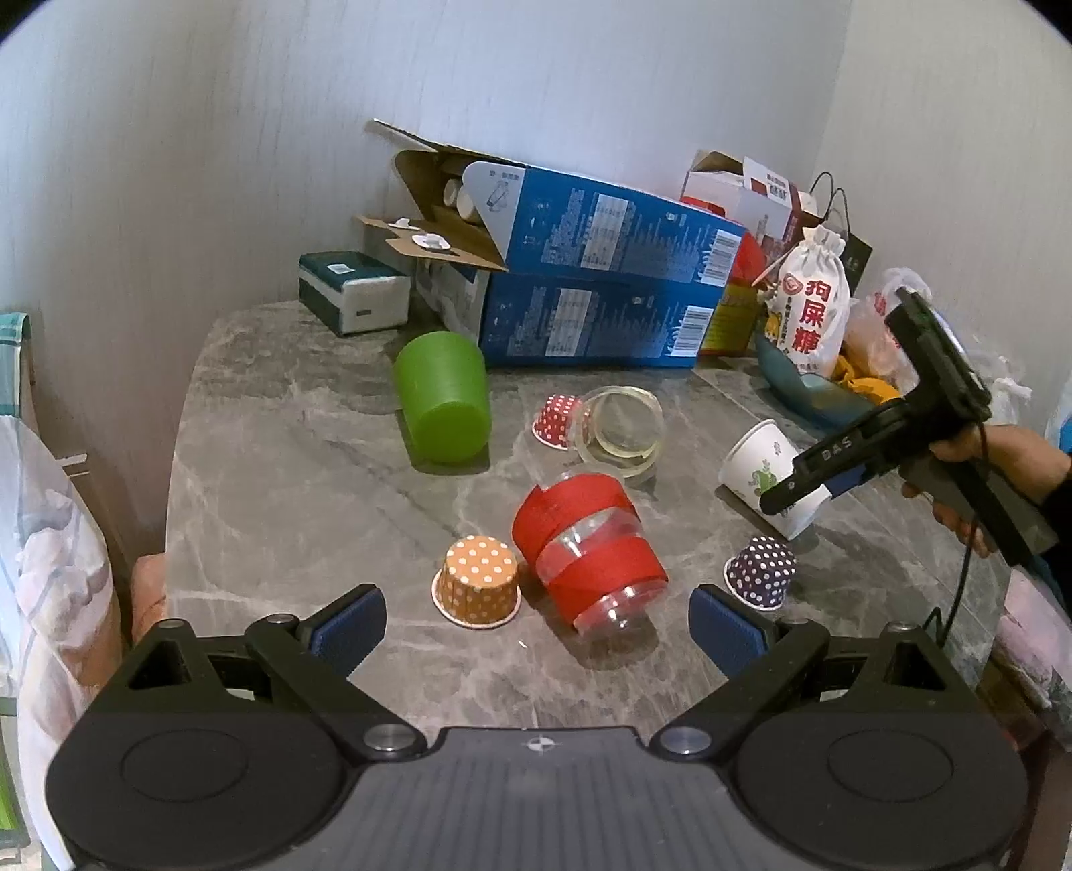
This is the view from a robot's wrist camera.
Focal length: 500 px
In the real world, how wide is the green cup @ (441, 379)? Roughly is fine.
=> 61mm
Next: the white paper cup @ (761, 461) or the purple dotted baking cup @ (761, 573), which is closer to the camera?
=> The purple dotted baking cup
